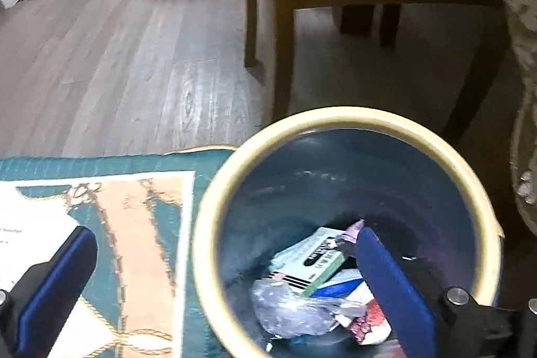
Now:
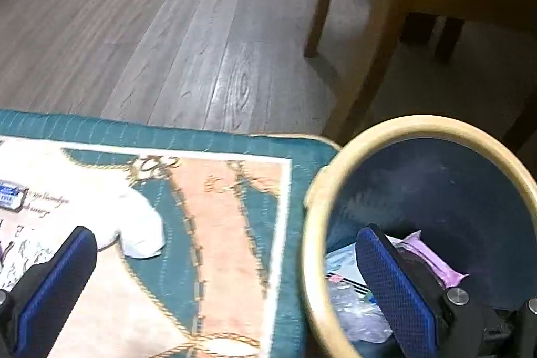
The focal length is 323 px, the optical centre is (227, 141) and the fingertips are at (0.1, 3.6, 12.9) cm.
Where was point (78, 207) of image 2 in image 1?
[28, 235]
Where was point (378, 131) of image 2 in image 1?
[271, 133]
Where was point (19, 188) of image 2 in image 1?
out of view
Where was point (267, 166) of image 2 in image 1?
[171, 180]
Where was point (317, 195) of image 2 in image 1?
[207, 200]
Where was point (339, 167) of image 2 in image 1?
[230, 171]
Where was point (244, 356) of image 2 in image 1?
[160, 349]
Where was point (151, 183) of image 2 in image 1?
[81, 207]
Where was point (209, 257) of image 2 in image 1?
[127, 265]
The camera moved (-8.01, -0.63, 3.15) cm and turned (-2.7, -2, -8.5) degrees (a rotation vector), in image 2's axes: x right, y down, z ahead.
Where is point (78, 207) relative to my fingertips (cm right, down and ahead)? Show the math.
Match in image 1: (28, 235)
Lens distortion: too large to triangulate
Depth by eye ≈ 28.0 cm
Right of the camera ≈ -14.2 cm
Down from the camera ≈ 6.3 cm
From the fingertips = (right, down, depth) - fingertips = (-14.2, 6.3, 28.0) - (0.1, 3.6, 12.9) = (-14.3, 2.7, 15.1) cm
Would the fingertips close on that exact spot? no
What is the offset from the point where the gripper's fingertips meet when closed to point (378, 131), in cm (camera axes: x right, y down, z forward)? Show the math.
Match in image 1: (271, 133)
Lens distortion: too large to triangulate
Depth by eye ≈ 25.9 cm
Right of the camera ≈ 13.2 cm
Down from the camera ≈ -0.9 cm
From the fingertips = (right, down, depth) - fingertips = (13.2, -0.9, 25.9) - (0.1, 3.6, 12.9) = (13.1, -4.5, 13.0) cm
Would the fingertips close on that exact spot? no
